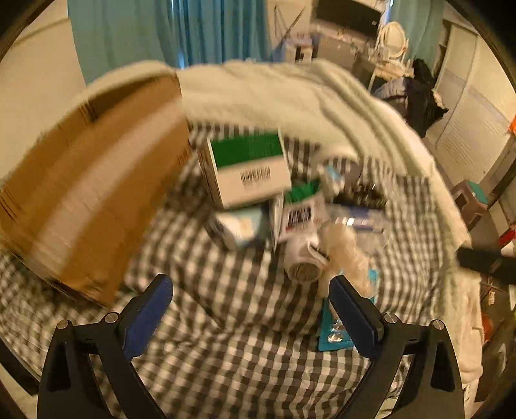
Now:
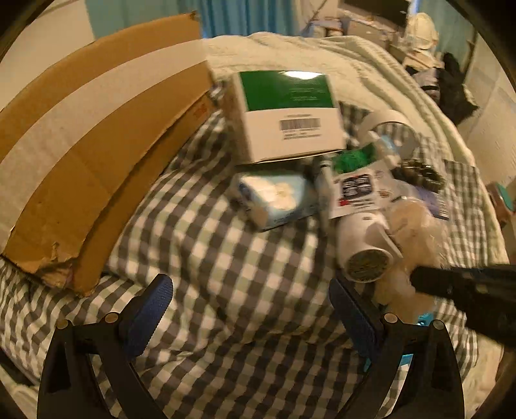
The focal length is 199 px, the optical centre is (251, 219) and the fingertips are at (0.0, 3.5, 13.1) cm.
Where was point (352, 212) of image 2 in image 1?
[294, 235]
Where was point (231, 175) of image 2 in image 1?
[208, 211]
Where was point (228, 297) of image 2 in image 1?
[212, 298]
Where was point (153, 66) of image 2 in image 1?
[146, 135]
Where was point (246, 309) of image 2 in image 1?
[225, 306]
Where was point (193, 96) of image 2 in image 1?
[177, 148]
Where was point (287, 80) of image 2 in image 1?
[246, 140]
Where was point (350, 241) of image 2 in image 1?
[290, 256]
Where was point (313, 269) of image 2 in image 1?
[268, 276]
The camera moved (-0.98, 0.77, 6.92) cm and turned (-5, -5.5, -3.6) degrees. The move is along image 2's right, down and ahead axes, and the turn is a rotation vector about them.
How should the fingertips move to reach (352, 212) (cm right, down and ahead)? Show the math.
Same point in image 1: (294, 235)
Lens distortion: too large to triangulate
Depth ≈ 13.3 cm
Right of the camera ≈ 7.5 cm
Down from the camera ≈ -0.5 cm
From the fingertips = (right, down, depth) - fingertips = (7.5, -0.5, 13.3) - (0.0, 3.5, 13.1) = (7.5, -4.0, 0.2) cm
Between the fingers? no
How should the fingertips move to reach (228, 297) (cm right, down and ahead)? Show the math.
Same point in image 1: (212, 298)
Lens distortion: too large to triangulate
Depth ≈ 12.9 cm
Right of the camera ≈ -1.6 cm
Down from the camera ≈ 5.4 cm
From the fingertips = (right, down, depth) - fingertips = (-1.6, 5.4, 12.9) - (0.0, 3.5, 13.1) = (-1.6, 1.9, -0.2) cm
Between the fingers? no
